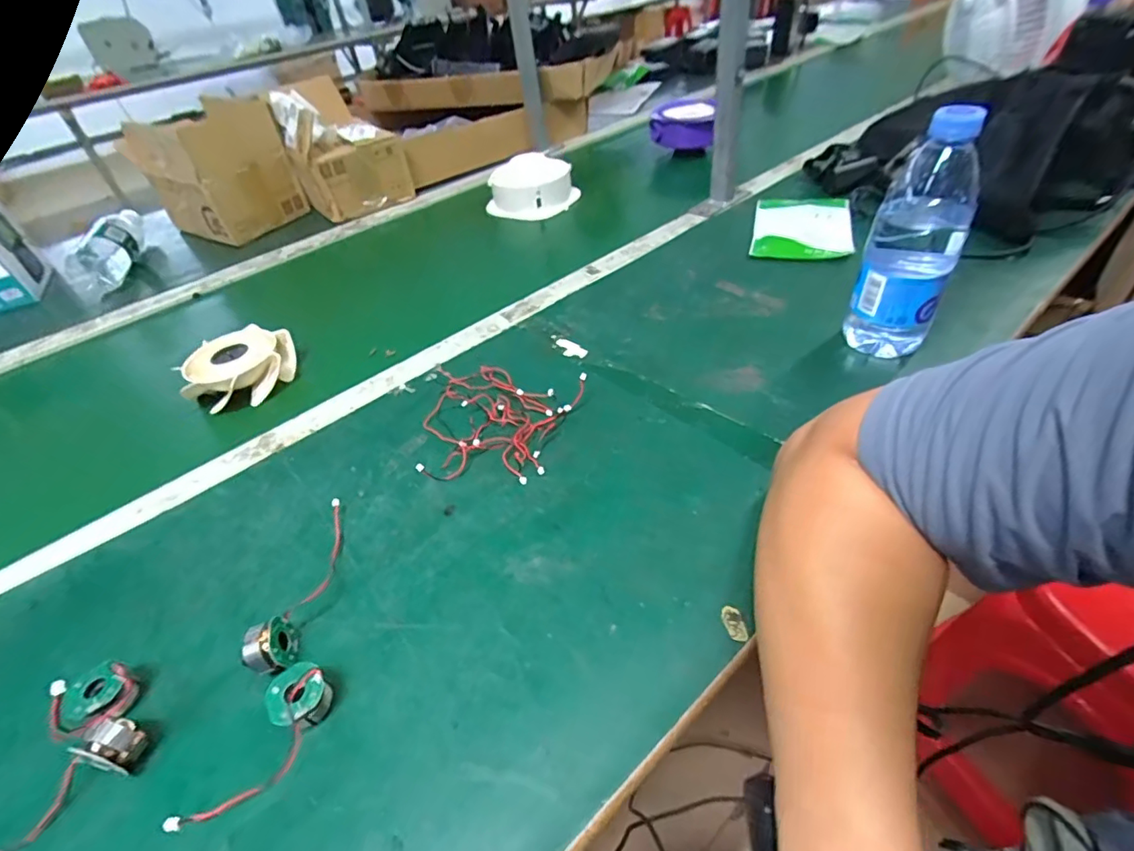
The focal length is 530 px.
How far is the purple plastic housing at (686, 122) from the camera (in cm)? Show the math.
Edges: (648, 125), (714, 125)
True size ≈ 12.2 cm
Size in the image = 714 - 648 = 66 px
Distance = focal length * true size / size in the image = 530 * 12.2 / 66 = 98.0 cm
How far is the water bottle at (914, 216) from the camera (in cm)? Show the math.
Edges: (966, 104), (872, 356)
True size ≈ 22.6 cm
Size in the image = sqrt((966 - 872)^2 + (356 - 104)^2) = 269 px
Distance = focal length * true size / size in the image = 530 * 22.6 / 269 = 44.5 cm
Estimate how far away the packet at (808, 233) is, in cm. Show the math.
Edges: (752, 229), (852, 229)
True size ≈ 13.2 cm
Size in the image = 852 - 752 = 100 px
Distance = focal length * true size / size in the image = 530 * 13.2 / 100 = 70.0 cm
